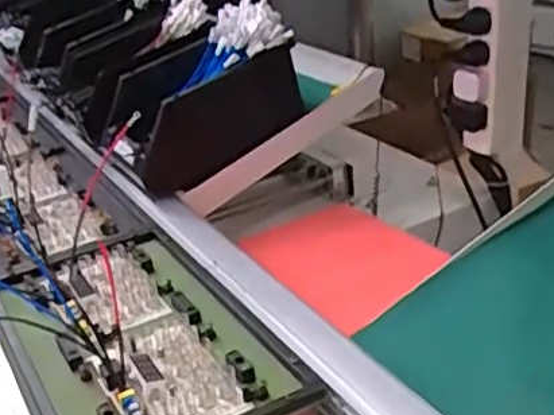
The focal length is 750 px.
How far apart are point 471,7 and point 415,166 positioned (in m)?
0.23

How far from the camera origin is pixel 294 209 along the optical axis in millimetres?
1110

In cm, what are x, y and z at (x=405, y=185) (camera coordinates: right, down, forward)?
(18.8, -3.3, 111.4)

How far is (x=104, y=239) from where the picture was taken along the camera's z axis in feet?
2.71

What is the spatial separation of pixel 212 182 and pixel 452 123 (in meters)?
0.37

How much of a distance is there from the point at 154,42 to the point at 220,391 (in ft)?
2.25

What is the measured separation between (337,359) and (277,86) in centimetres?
43.6

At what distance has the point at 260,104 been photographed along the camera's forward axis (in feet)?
3.12

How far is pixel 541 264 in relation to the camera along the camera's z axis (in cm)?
65.5

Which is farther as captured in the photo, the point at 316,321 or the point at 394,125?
the point at 394,125

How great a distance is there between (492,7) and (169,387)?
2.148 ft

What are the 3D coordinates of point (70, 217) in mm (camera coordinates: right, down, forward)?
(-243, 12, 880)

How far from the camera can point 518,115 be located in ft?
3.47

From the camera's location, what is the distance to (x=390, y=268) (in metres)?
0.90

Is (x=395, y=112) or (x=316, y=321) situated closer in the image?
(x=316, y=321)

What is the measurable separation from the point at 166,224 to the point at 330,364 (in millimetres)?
280

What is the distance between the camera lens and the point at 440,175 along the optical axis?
1.09 metres

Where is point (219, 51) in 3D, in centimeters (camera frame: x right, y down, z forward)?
(-7.4, -19.7, 95.7)

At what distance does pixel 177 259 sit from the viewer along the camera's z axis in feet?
2.45

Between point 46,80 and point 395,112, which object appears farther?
point 395,112

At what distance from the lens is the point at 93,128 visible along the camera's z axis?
1.05 metres

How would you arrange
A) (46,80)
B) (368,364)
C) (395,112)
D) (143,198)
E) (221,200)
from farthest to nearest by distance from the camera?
(395,112) > (46,80) > (221,200) > (143,198) > (368,364)

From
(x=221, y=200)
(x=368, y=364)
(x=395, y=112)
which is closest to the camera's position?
(x=368, y=364)
